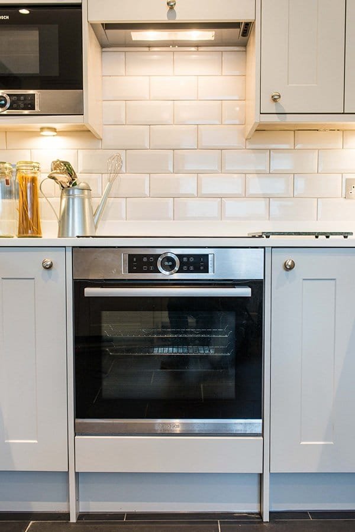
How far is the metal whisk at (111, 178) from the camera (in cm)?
205.3
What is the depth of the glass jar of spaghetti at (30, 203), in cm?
183.0
